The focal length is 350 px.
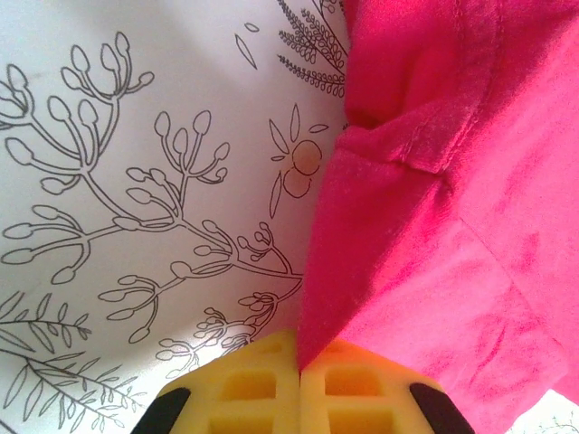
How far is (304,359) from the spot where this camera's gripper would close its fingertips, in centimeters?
2.1

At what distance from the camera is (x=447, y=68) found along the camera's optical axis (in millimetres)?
91

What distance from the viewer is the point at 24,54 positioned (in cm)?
6.7

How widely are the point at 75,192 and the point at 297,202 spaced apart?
0.188ft

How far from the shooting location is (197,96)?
85 mm

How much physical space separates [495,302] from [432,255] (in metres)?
0.051

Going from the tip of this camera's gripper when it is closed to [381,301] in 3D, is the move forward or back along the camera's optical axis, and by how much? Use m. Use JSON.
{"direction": "forward", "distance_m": 0.025}

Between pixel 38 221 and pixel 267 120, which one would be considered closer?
pixel 38 221

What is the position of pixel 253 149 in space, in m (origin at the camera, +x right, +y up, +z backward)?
(-0.011, 0.018, -0.096)

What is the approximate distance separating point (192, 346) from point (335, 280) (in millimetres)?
46

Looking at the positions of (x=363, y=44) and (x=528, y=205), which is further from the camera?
(x=528, y=205)

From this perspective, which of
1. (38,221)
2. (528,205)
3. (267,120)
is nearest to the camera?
(38,221)

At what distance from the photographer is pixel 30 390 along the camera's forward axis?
7.9 centimetres

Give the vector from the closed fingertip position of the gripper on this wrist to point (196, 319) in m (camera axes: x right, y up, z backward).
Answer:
(-0.028, 0.006, -0.003)

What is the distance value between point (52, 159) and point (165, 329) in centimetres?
4.9

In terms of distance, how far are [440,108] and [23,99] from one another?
0.092 meters

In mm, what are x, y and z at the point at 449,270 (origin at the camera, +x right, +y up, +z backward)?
(58, -20, -130)

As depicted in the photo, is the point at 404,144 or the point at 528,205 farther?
the point at 528,205

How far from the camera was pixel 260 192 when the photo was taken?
9.9 cm

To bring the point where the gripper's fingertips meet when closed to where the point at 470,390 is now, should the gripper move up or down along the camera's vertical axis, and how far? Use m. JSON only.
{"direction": "down", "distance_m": 0.046}

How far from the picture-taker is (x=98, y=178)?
0.254ft

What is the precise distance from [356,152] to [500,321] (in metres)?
0.115

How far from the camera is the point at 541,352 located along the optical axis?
0.563 ft

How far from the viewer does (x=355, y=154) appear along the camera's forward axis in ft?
0.313

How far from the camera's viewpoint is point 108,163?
0.255 feet

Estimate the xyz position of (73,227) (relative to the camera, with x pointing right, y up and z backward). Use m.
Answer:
(-0.048, -0.002, -0.077)

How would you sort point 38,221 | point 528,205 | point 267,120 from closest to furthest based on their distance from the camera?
point 38,221, point 267,120, point 528,205
